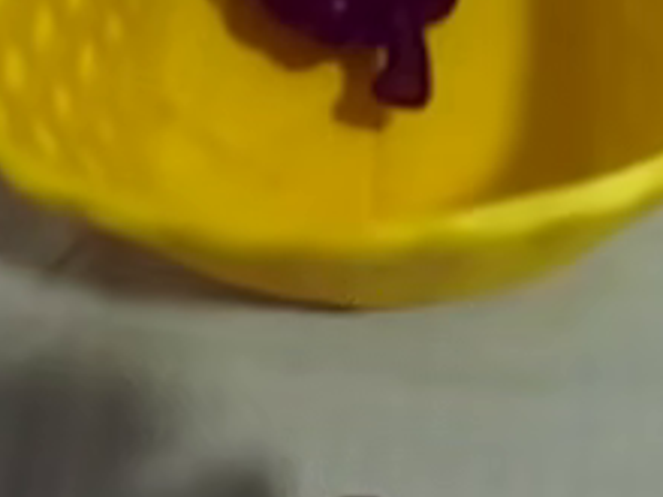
- Could you estimate how far the yellow basket located at (411,251) is from the camera in mm? Answer in a sentence.
- Measured from the camera, the yellow basket located at (411,251) is 218 mm away.
- Camera-to-pixel (46,414) range in mm? Answer in a sentence.
- The distance from the camera to pixel (46,414) is 330 mm.
- From the camera's point of view, is pixel (76,103) or pixel (559,82) farther away? Answer in a sentence.
- Measured from the camera, the farther of pixel (559,82) and pixel (76,103) is pixel (559,82).
- Compared with pixel (239,251), is pixel (254,402) farther from the camera?
- Yes.
- Determine the distance from pixel (239,251) to the yellow basket located at (411,251). [mm] Answer in a sentence.
- The yellow basket located at (411,251) lies at a distance from pixel (239,251) of about 33 mm.
- How far away does pixel (25,359) sit from the point where this was shot in mm? Answer in a sentence.
- The range from the camera to pixel (25,359) is 335 mm.
- What's the depth to pixel (405,167) in mm? Answer in a sentence.
- By my estimate, pixel (405,167) is 335 mm from the camera.
